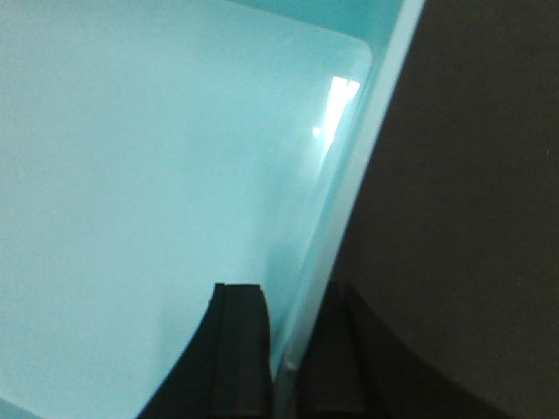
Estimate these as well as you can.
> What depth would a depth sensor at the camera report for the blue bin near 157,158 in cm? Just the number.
20.3
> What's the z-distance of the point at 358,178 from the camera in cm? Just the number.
16.2
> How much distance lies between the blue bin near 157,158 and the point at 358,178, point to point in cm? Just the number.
9.7
